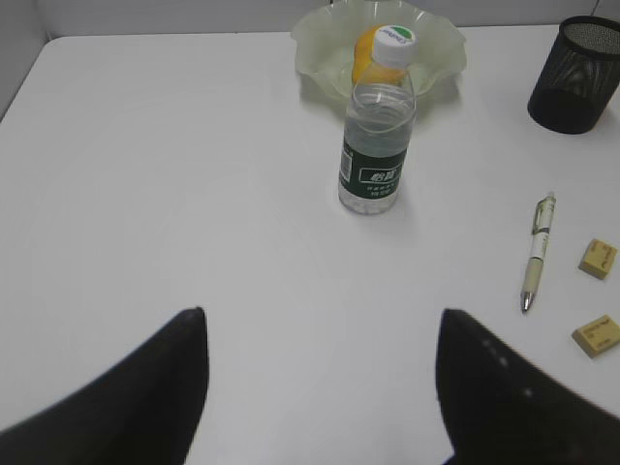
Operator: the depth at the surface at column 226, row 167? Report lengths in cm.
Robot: Its depth is about 49.5 cm.
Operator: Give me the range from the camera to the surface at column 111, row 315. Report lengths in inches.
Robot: Close to 14.9 in.
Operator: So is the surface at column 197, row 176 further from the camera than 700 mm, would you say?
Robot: No
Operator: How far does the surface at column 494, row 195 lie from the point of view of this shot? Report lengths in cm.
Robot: The surface at column 494, row 195 sits about 47.5 cm away.
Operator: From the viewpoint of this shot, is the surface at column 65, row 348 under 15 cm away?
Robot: No
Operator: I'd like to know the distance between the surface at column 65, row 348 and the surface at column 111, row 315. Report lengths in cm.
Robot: About 3.9 cm apart.
